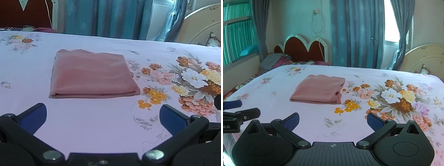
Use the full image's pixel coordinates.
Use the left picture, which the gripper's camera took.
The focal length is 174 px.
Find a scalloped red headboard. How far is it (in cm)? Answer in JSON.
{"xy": [12, 3], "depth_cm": 157.9}
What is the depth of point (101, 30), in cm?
166.7
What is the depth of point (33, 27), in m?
1.603
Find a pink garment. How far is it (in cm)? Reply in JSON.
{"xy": [92, 77], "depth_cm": 49.0}
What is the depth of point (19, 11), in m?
1.612
